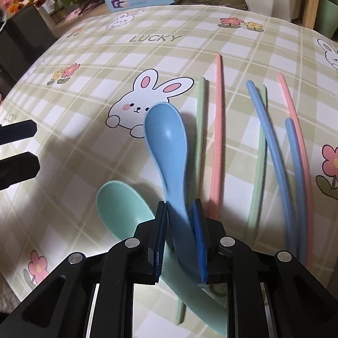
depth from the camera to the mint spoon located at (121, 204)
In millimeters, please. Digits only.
134
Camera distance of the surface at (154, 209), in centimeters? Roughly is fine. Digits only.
14
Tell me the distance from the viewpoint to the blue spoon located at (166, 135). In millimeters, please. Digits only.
151
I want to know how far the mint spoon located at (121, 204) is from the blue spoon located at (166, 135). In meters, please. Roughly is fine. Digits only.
0.07
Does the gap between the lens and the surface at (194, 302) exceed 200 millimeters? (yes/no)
no
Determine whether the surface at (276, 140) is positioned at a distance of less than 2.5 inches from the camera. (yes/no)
no
